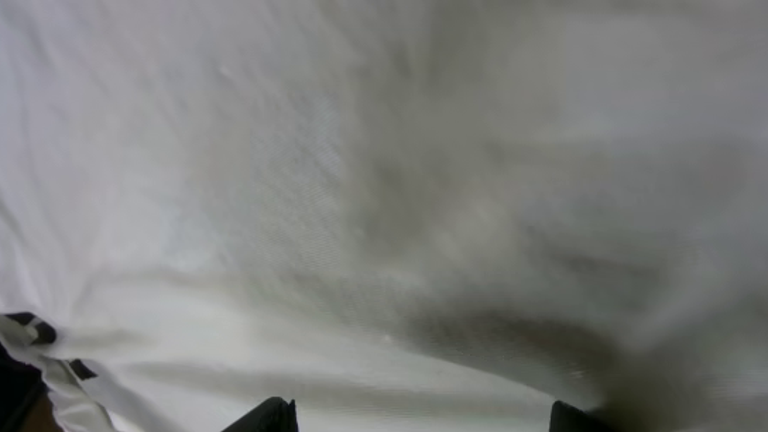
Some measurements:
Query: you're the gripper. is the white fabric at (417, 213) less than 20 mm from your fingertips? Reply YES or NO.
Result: NO
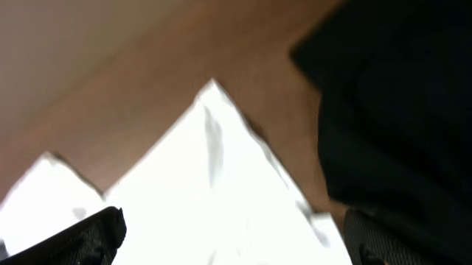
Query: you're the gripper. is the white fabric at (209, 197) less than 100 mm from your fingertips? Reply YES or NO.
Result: NO
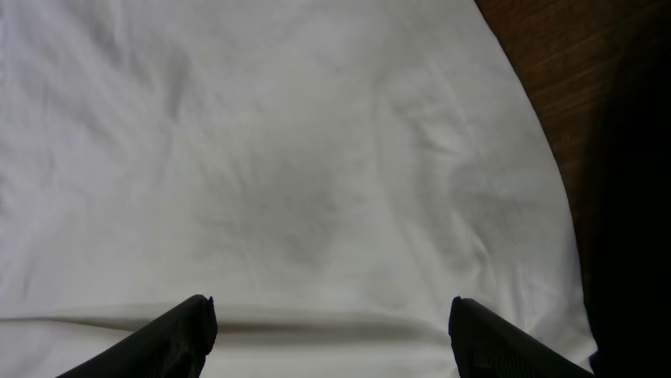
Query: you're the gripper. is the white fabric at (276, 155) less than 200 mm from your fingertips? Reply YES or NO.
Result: YES
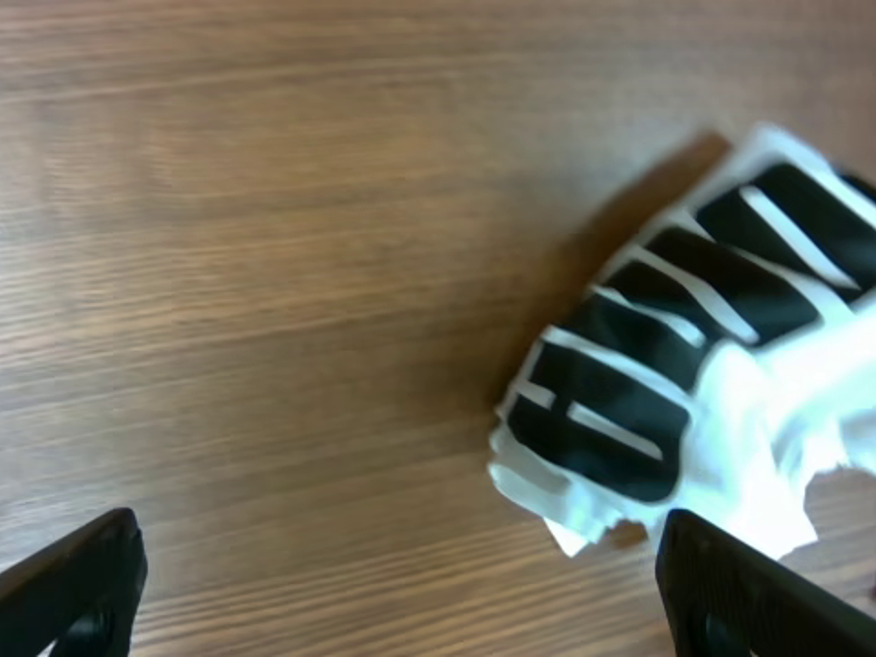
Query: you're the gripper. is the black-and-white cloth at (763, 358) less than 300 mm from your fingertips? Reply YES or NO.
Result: YES
